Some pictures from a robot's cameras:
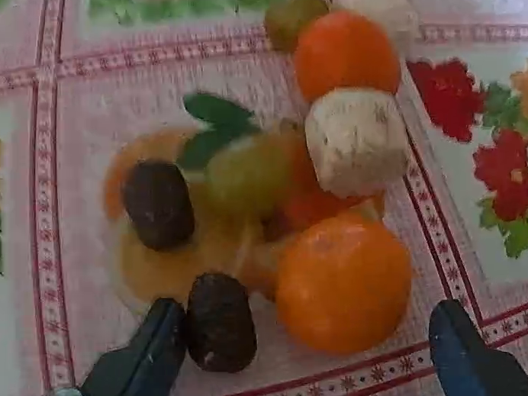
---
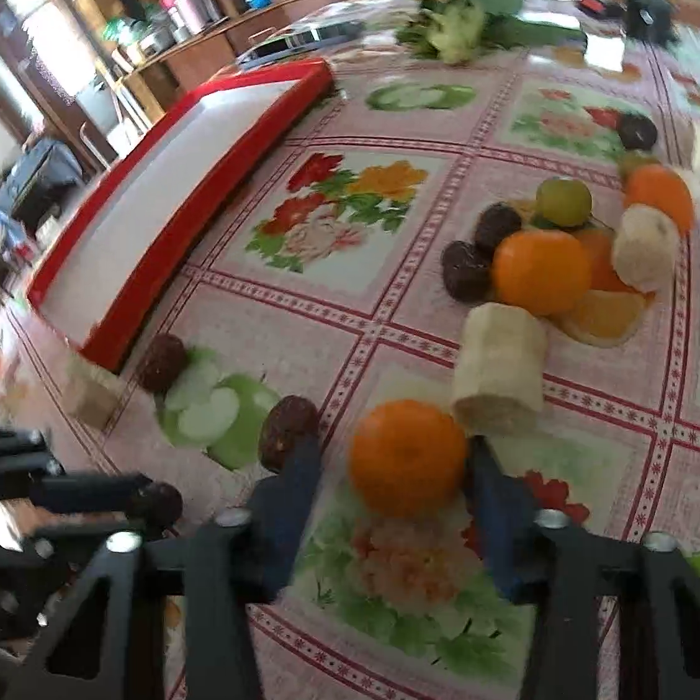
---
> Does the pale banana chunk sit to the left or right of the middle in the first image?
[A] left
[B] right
B
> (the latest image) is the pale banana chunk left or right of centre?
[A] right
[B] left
A
